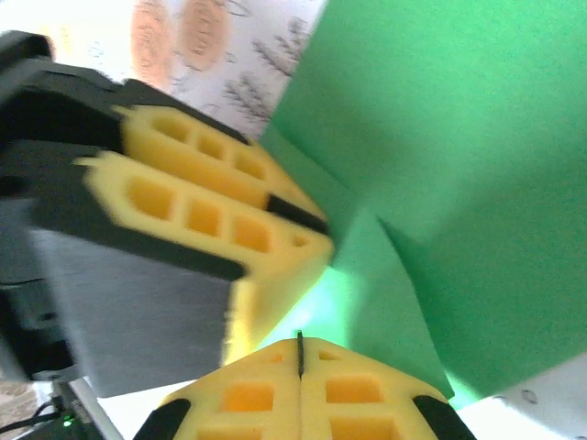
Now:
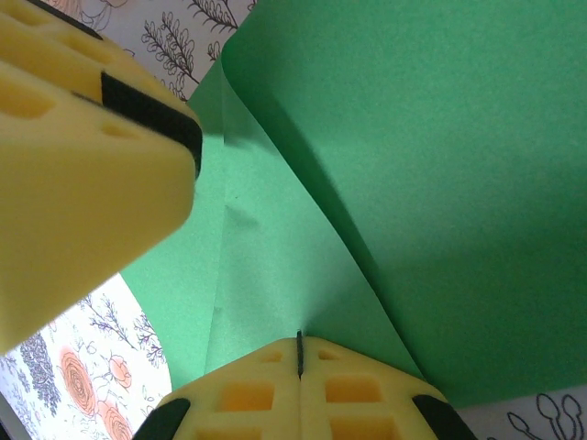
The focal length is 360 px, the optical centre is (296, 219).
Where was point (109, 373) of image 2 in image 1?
hidden
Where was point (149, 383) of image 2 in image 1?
hidden
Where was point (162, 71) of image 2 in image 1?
[244, 121]
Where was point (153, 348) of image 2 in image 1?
hidden
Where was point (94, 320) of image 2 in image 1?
hidden
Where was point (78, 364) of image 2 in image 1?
hidden
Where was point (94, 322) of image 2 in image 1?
hidden
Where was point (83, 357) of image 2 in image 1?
hidden
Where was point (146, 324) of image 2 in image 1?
hidden
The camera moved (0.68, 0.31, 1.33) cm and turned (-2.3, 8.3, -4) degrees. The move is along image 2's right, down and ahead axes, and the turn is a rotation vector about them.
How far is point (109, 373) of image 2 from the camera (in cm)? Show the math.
Same point in image 1: hidden, so can't triangulate
Estimated depth ≈ 17.0 cm
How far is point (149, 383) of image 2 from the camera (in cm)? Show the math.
Same point in image 1: hidden, so can't triangulate
Estimated depth ≈ 14.8 cm
